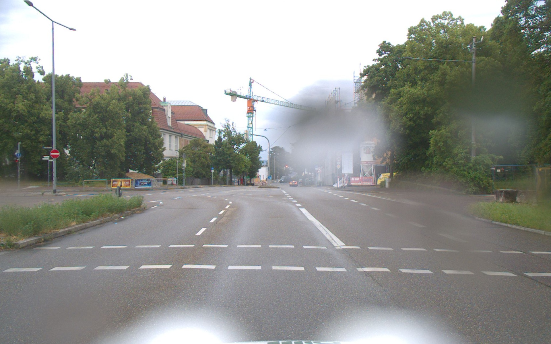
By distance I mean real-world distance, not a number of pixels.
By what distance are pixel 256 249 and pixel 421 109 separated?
31.7 meters

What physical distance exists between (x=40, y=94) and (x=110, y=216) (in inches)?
1630

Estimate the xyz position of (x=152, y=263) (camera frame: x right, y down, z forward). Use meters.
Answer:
(-2.14, 1.52, 7.80)

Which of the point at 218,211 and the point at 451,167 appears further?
the point at 451,167

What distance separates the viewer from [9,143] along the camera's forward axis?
48.0 meters

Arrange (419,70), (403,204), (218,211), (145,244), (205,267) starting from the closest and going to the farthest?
(205,267) < (145,244) < (218,211) < (403,204) < (419,70)

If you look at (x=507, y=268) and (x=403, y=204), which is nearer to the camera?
(x=507, y=268)

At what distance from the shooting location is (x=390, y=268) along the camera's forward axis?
7.51 meters

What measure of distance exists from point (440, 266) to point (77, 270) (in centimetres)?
595

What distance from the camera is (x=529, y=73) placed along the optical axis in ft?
61.6

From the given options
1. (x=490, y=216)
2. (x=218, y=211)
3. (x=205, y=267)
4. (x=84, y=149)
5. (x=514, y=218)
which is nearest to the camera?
(x=205, y=267)

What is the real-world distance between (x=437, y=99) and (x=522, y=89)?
64.3 feet

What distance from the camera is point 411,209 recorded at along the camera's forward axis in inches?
797

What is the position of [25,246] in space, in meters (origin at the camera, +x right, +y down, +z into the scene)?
(-5.24, 1.52, 9.53)

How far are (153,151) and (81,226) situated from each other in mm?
47979

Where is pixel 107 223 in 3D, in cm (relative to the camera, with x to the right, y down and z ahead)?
(-539, 161, 1444)

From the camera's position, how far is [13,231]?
33.8ft

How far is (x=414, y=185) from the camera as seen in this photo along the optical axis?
41.7 metres

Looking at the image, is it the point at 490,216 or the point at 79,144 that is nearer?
the point at 490,216

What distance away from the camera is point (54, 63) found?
3127 centimetres

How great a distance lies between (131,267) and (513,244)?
8.40 metres

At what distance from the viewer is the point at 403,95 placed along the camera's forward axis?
38.8m

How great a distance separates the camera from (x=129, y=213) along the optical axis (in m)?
17.1
